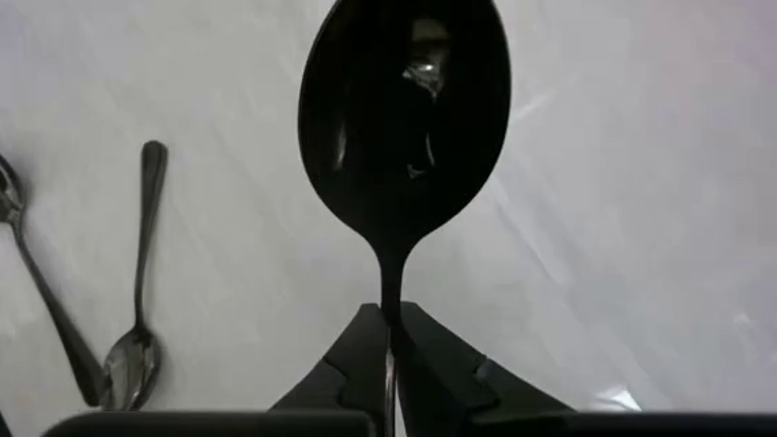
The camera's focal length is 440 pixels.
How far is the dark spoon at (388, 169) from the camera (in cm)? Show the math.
Physical size: about 3.7 cm
Opposite edges: (306, 169), (491, 169)
Apparent size = 491 - 306 = 185 px
Distance = focal length * physical size / apparent size = 440 * 3.7 / 185 = 8.8 cm
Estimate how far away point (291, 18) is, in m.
0.269
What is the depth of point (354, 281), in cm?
25.4
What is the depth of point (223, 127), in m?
0.275
